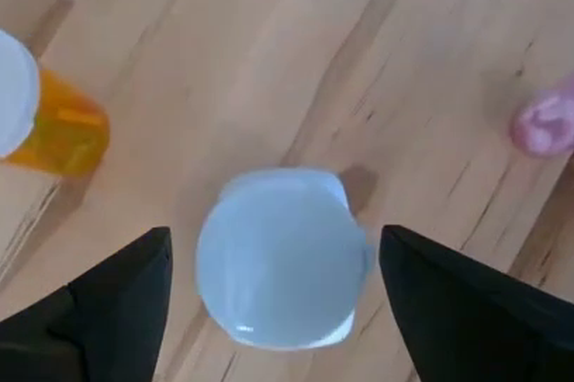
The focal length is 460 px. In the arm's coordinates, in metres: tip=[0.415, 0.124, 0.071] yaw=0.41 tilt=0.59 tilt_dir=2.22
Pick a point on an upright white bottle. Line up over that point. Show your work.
Upright white bottle: pixel (283, 254)
Going straight down, the gripper lands at: (283, 242)
Offset right in the image: about 0.000 m
Offset up in the image: about -0.003 m
Image right, in the arm's axes = (cos(yaw), sin(yaw)) = (cos(0.41), sin(0.41)) = (0.917, 0.399)
Image up, in the arm's axes = (-sin(yaw), cos(yaw)) = (-0.399, 0.917)
Move = offset right * image right + offset up * image up = 0.000 * (0.917, 0.399) + (-0.003) * (-0.399, 0.917) = (0.001, -0.003) m
Goal = tip + move = (0.415, 0.124) + (0.001, -0.003) = (0.416, 0.121) m
Length of the move = sqrt(0.001^2 + (-0.003)^2) = 0.003 m
Lined up before the move (within 0.02 m)? 0.003 < 0.02, so yes
